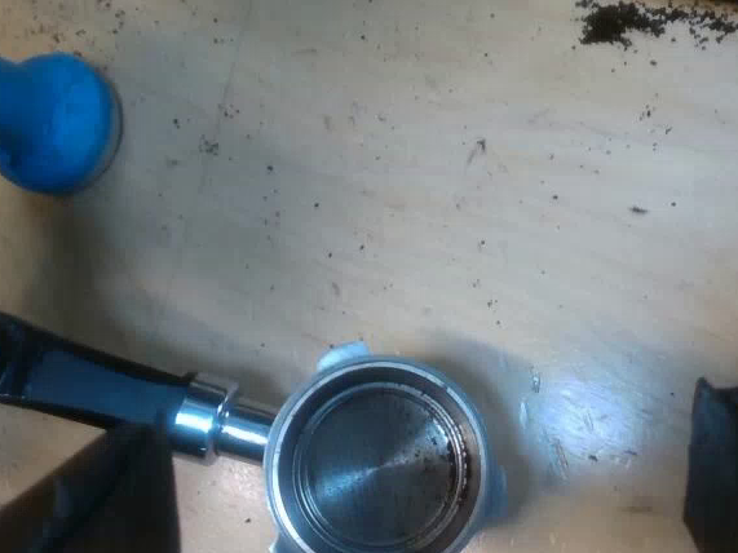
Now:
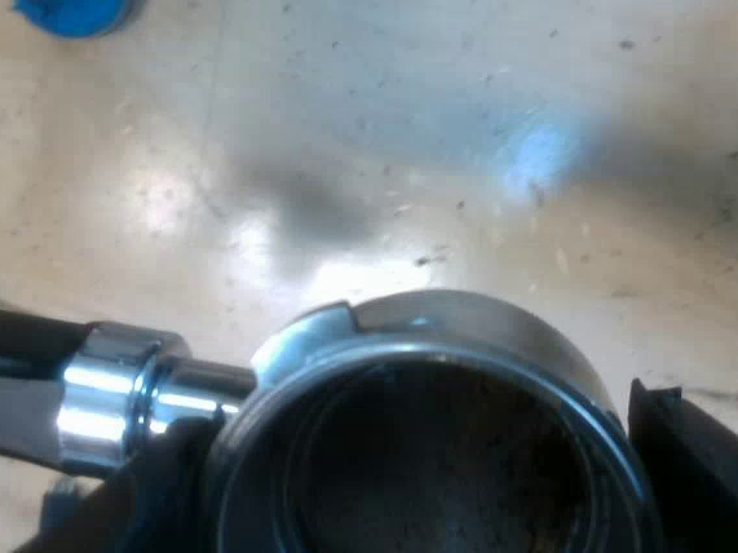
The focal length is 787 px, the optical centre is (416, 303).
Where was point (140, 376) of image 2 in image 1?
moved
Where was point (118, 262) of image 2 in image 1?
[45, 441]
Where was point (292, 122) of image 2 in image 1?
[262, 285]
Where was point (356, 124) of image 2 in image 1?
[332, 290]
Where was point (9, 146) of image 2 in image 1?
out of view
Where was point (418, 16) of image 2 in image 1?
[408, 177]
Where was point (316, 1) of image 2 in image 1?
[301, 162]
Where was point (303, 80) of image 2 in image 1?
[279, 242]
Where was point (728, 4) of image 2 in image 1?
out of view
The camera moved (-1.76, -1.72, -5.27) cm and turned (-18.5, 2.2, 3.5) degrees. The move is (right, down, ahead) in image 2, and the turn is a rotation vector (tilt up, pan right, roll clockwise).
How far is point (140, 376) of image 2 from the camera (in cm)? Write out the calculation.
Match in image 1: it moved, so can't triangulate
Estimated depth ~ 12.7 cm
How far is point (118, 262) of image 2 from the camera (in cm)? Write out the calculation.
Match in image 1: (45, 441)
Lens distortion: small
Without the rotation = (45, 441) rotated by (18.5, -2.2, -3.5) degrees = (12, 209)
Parallax in x = 12 - 118 = -106 px
Pixels from centre = 12 - 416 = -404 px
Depth = (focal length * move right - pixels from centre * move ahead) / parallax = (787 * (-1.76) - (-404) * (-5.27)) / (-106) = (-1385.12 - 2129.08) / (-106) = -3514.2 / (-106) = 33.2 cm
